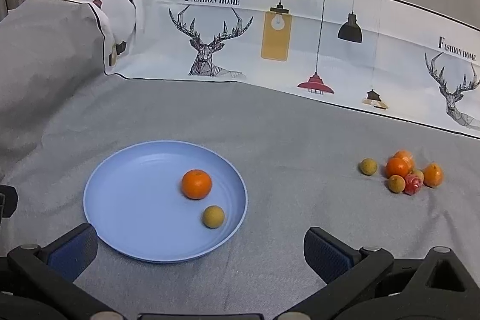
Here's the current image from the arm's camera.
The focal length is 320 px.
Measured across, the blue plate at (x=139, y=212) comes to 19.9 centimetres.
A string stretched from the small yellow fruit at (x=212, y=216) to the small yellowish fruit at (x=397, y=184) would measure 28.9 centimetres.
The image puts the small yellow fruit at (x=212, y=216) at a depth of 36.5 centimetres.
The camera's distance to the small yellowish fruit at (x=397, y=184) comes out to 41.8 centimetres.
